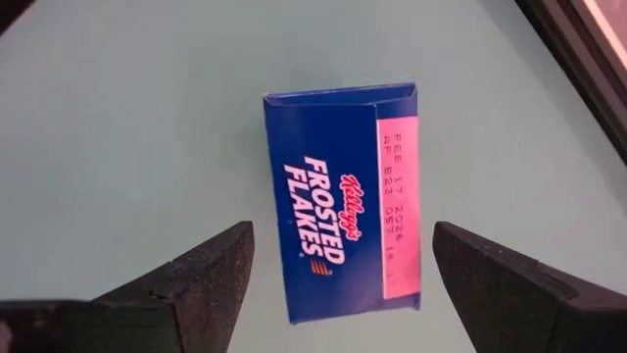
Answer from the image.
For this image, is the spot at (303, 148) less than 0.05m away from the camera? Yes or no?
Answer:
No.
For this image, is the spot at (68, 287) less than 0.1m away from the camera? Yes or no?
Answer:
No.
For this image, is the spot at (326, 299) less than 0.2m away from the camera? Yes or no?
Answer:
Yes.
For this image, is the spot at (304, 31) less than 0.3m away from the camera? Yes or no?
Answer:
Yes.
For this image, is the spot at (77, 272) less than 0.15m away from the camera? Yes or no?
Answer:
No.
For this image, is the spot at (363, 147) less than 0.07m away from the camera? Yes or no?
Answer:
No.
